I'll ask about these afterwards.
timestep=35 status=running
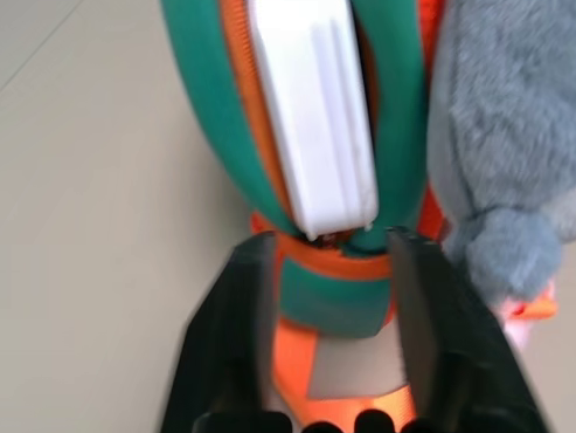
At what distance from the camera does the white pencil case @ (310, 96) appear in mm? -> 142 mm
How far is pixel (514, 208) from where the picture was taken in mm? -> 113 mm
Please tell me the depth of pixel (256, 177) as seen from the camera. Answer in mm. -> 160 mm
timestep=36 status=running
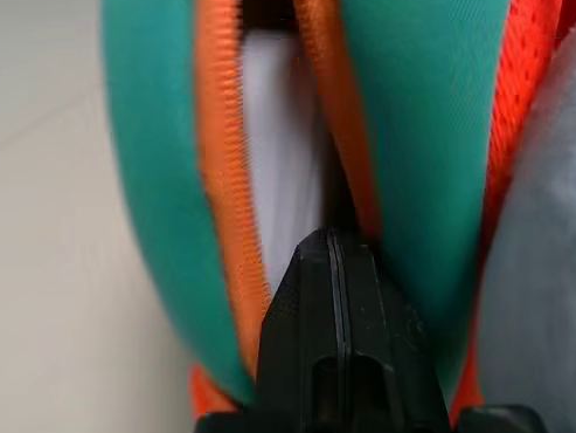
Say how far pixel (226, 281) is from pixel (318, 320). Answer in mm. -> 19 mm
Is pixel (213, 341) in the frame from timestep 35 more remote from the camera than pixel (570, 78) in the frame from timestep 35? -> nope
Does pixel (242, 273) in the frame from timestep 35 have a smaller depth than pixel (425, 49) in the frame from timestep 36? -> nope
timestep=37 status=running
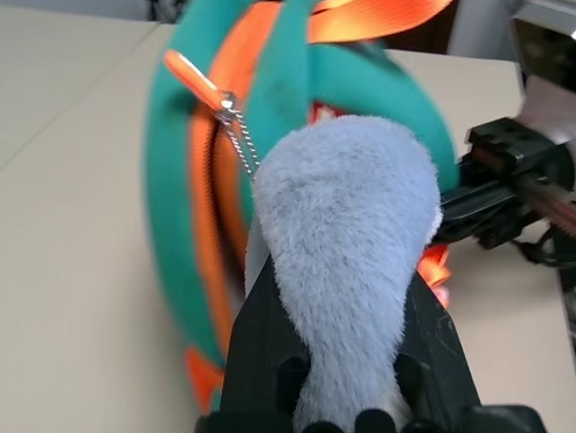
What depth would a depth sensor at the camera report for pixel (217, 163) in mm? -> 202 mm
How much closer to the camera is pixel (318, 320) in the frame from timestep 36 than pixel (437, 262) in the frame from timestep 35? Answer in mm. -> 20 mm
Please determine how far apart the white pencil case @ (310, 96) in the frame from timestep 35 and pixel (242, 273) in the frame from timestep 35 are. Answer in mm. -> 66 mm
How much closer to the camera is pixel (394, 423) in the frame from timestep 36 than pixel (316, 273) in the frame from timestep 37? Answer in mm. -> 33 mm
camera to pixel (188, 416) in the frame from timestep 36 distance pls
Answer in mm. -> 227 mm
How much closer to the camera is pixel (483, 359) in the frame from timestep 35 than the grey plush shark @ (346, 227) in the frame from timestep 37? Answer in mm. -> 26 mm
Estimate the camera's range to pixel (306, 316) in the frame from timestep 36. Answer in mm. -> 83 mm
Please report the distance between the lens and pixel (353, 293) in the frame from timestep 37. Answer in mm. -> 91 mm
